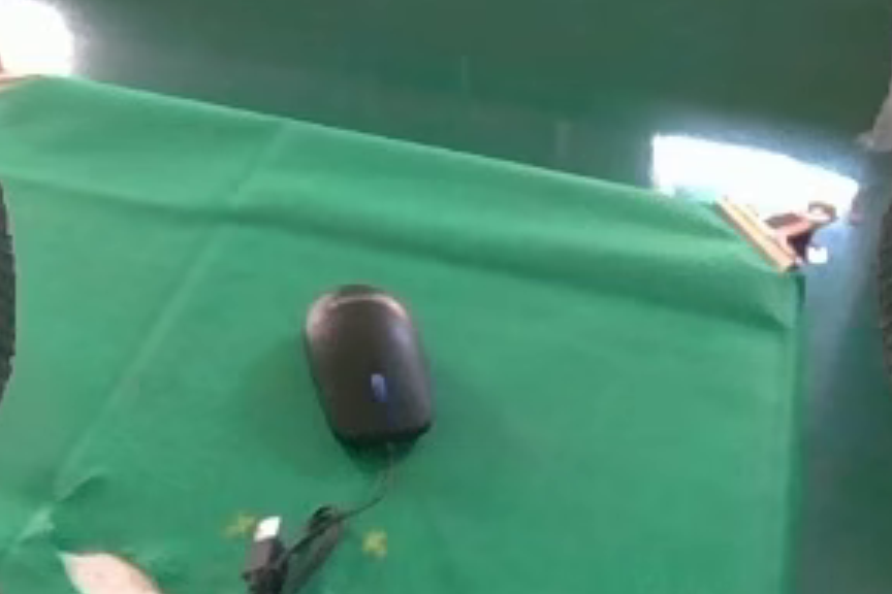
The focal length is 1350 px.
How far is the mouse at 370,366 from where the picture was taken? About 26.4 in from the camera.
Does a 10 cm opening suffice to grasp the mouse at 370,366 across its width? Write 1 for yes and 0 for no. 1
